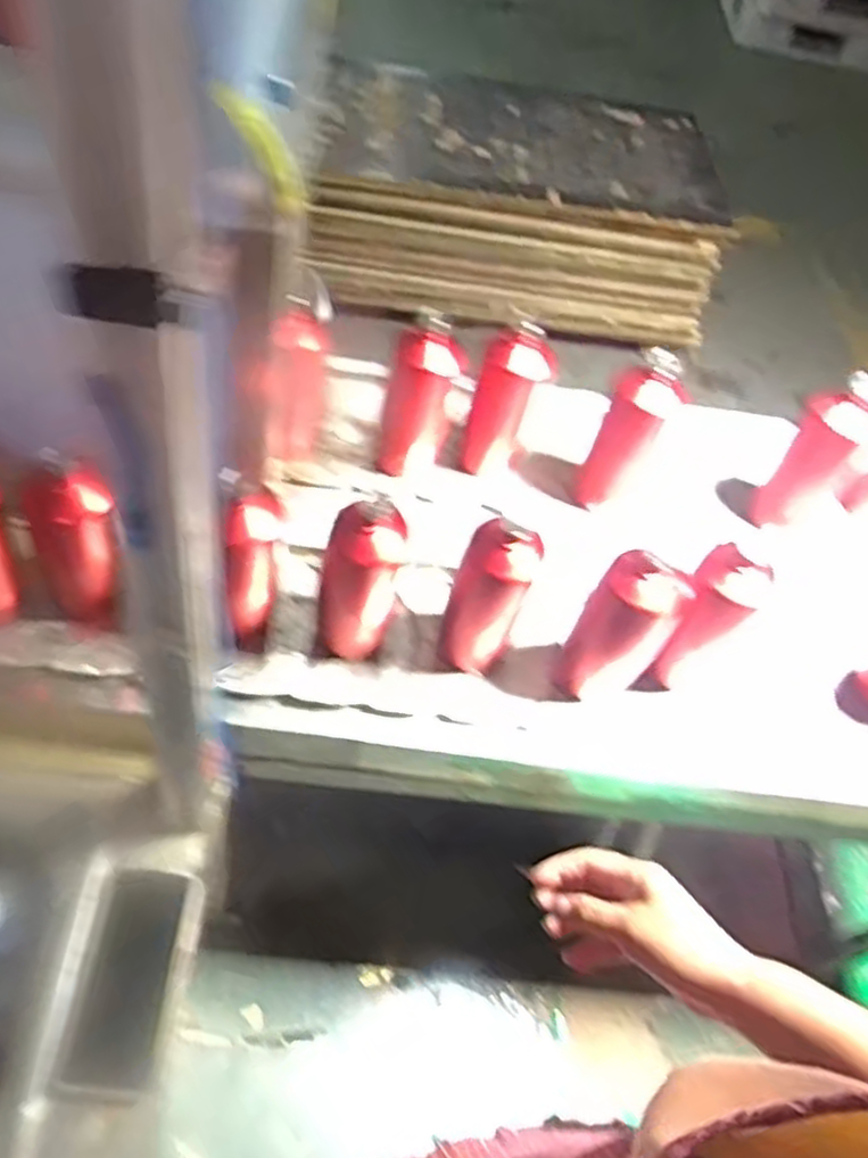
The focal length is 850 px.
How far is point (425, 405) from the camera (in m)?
0.926
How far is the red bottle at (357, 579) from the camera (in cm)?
81.1
